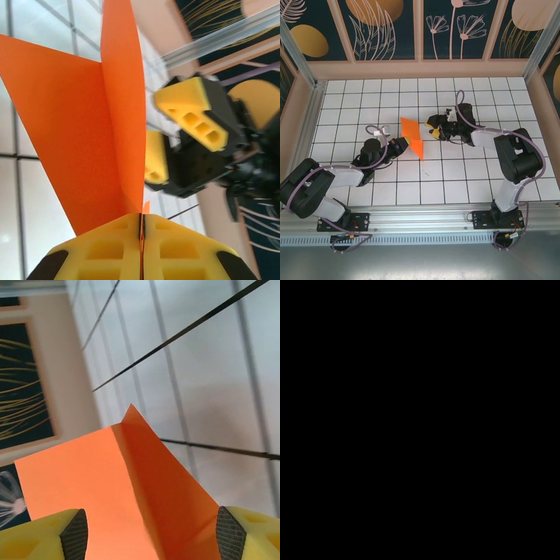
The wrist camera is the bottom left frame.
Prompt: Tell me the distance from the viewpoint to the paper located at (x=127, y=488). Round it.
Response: 16 cm

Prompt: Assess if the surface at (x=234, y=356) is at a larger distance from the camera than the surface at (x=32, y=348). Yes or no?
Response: No

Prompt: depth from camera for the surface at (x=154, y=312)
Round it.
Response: 25 cm

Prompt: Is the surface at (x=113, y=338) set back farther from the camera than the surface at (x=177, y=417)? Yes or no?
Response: Yes

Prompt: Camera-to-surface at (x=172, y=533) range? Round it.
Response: 14 cm

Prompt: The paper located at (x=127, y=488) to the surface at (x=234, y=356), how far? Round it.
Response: 11 cm

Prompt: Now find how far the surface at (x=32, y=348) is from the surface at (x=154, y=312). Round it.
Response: 53 cm

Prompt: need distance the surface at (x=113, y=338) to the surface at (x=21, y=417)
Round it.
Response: 41 cm

